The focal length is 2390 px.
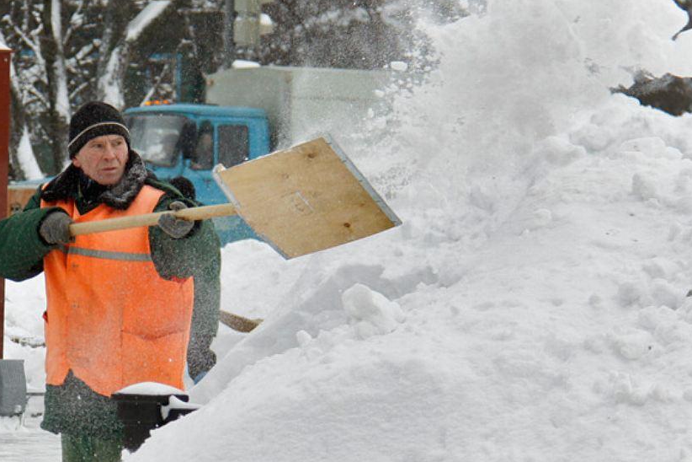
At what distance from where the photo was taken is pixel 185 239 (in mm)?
7451

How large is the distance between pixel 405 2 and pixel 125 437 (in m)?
25.5

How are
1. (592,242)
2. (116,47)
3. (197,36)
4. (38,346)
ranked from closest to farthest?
(592,242) < (38,346) < (116,47) < (197,36)

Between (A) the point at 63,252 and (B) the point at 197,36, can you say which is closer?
(A) the point at 63,252

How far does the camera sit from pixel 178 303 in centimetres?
773

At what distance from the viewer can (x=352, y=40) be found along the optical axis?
4506 centimetres

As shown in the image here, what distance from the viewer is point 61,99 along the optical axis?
4183cm

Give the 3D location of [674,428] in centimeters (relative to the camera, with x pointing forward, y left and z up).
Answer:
(527, -72, -44)

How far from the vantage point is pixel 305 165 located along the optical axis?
740 centimetres

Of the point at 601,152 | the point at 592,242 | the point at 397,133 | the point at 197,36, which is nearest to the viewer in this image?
the point at 592,242

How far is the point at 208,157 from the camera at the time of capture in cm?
2621

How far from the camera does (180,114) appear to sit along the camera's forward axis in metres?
26.3

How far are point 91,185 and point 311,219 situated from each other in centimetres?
83

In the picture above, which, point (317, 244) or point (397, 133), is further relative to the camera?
point (397, 133)

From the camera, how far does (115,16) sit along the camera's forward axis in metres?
40.8

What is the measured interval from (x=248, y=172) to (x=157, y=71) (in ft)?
148

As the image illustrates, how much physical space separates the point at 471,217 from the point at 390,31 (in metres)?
29.1

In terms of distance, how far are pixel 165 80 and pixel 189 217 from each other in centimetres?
4388

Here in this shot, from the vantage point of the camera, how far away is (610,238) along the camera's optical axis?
6.97m

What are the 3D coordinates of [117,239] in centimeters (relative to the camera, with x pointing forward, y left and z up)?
(766, 73, -3)

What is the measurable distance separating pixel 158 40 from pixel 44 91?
3.59 m

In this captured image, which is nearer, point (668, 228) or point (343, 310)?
point (668, 228)

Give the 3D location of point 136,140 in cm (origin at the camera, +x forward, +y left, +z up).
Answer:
(2645, 232, 100)
